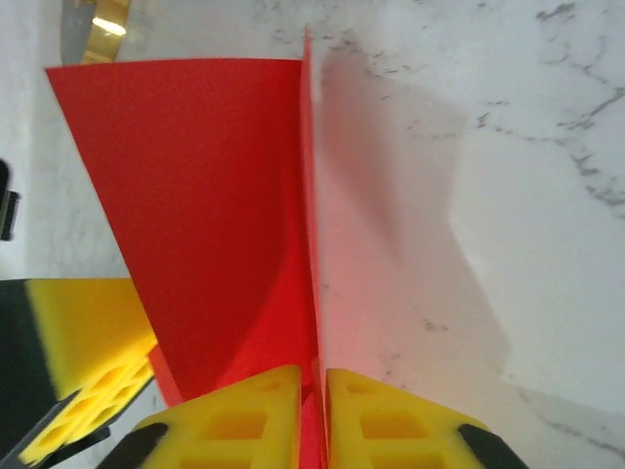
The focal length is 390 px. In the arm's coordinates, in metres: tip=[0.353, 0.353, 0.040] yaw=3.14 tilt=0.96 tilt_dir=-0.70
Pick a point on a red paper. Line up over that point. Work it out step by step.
Red paper: at (196, 153)
Spot straight below the gripper: (376, 371)
Error right in the picture ~ -0.027 m
Error up in the picture ~ 0.061 m
Picture right, in the arm's axes = (cos(yaw), sin(yaw)) = (cos(3.14), sin(3.14)) = (-1.000, 0.002)
Picture up, in the arm's axes = (-sin(yaw), cos(yaw)) = (-0.002, -1.000)
Move = error right * picture right + error up * picture up = -0.027 * (-1.000, 0.002) + 0.061 * (-0.002, -1.000) = (0.027, -0.061) m
Goal = tip + move = (0.353, 0.353) + (0.027, -0.061) = (0.380, 0.292) m
Distance to move = sqrt(0.027**2 + (-0.061)**2) = 0.067 m
Lined up already (within 0.02 m)? 0.067 >= 0.02, so no
